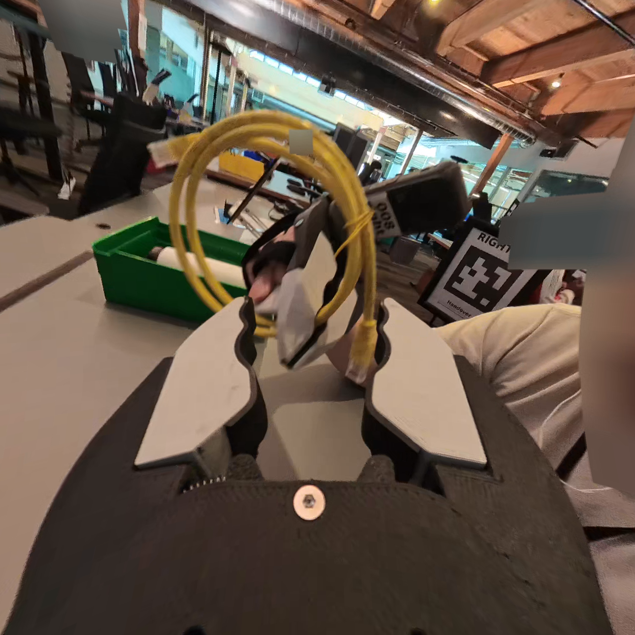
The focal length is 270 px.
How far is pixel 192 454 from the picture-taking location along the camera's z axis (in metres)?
0.061

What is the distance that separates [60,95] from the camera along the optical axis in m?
3.546

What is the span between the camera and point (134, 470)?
58 millimetres

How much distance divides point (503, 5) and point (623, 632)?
17.549ft

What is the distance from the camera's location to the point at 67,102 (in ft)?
11.683

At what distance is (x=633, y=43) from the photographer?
250.4 cm

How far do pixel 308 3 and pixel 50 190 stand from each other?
16.363ft

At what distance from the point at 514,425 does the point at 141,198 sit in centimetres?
127.3

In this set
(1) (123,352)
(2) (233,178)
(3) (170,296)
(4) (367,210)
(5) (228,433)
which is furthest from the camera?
(2) (233,178)

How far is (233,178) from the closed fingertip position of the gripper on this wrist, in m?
1.847

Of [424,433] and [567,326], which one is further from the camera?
[567,326]

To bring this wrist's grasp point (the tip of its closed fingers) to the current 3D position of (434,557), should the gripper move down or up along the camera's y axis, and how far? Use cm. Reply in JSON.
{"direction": "down", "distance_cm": 4.7}

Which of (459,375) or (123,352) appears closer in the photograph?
(459,375)

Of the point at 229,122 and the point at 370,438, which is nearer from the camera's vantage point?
the point at 370,438

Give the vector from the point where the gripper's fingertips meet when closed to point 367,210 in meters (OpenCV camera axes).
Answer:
(0.026, -0.045, -0.010)

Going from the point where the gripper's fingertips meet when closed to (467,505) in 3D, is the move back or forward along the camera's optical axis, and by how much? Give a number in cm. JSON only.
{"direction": "back", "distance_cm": 9.1}

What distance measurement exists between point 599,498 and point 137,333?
60.2 centimetres

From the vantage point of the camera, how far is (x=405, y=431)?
0.066 m

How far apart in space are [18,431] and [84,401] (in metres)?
0.055

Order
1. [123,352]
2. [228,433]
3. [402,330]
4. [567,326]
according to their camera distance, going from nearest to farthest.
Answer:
[228,433]
[402,330]
[567,326]
[123,352]

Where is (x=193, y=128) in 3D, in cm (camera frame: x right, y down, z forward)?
(-215.6, -328.4, 463.6)

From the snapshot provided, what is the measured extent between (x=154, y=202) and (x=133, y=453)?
1223 mm

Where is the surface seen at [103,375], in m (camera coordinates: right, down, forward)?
(-0.277, 0.074, 0.344)

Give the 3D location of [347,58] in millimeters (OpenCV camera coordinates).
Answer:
(562, -4815, 4945)

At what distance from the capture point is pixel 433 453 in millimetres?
62

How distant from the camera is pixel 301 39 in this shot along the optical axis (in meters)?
4.728

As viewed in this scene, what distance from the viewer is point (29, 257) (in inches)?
18.99
